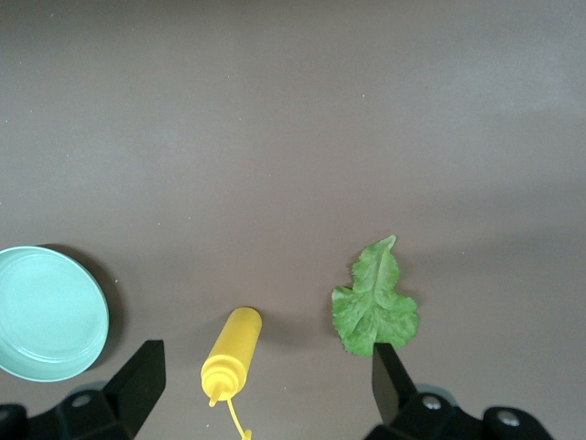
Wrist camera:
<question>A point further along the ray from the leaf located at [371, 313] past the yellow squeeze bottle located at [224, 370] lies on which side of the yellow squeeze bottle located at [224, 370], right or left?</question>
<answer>left</answer>
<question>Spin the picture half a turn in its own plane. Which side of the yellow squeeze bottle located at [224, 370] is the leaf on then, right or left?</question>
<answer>left</answer>
